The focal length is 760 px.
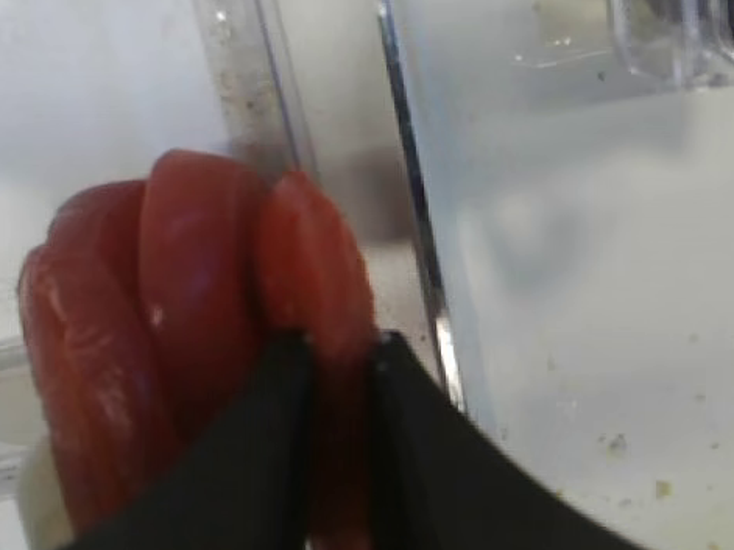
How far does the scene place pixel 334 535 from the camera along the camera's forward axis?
116 millimetres

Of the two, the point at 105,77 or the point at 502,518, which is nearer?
the point at 502,518

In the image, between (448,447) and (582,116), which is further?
(582,116)

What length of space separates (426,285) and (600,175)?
4.5cm

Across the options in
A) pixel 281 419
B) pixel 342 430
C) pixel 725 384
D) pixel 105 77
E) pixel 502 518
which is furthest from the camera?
pixel 725 384

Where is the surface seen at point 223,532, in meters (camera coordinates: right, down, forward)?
(-0.012, 0.022, 0.067)

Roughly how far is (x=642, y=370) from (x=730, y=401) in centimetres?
2.3

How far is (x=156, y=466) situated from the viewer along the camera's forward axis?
11.6cm

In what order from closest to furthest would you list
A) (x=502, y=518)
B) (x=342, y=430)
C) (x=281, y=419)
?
(x=502, y=518)
(x=281, y=419)
(x=342, y=430)

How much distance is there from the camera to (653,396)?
186 mm

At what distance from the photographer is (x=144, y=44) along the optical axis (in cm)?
15.7

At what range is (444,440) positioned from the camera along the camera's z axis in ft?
0.282

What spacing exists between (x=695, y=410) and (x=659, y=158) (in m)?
0.061

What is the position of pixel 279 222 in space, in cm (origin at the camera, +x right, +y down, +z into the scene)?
(-1.4, -0.9, 12.5)

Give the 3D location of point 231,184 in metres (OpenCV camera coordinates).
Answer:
(-0.024, -0.016, 0.134)

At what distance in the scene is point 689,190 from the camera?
0.171m

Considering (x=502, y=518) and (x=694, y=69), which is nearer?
(x=502, y=518)

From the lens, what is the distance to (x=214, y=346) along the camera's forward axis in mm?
123

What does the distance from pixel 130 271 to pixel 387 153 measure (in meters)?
0.065

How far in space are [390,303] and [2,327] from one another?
8.9 centimetres

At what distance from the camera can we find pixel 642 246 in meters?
0.175

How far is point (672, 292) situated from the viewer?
17.8 cm

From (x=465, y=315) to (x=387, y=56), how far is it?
0.061 m
